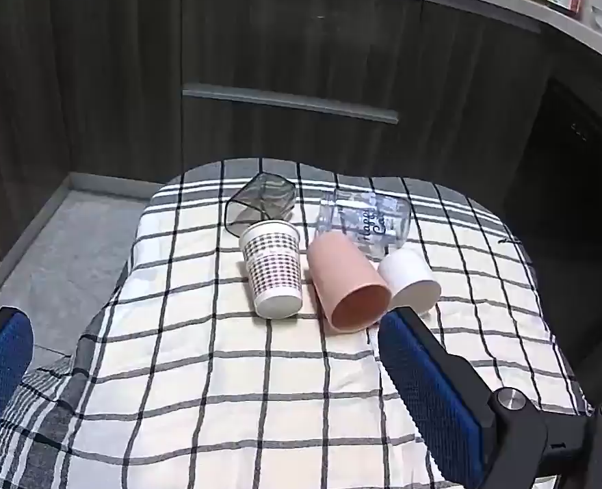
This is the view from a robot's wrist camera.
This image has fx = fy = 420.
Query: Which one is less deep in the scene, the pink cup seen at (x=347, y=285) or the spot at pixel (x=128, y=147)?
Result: The pink cup seen at (x=347, y=285).
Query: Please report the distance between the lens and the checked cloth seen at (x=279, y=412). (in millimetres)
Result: 382 mm.
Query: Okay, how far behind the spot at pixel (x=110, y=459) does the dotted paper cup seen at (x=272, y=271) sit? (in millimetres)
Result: 146 mm.
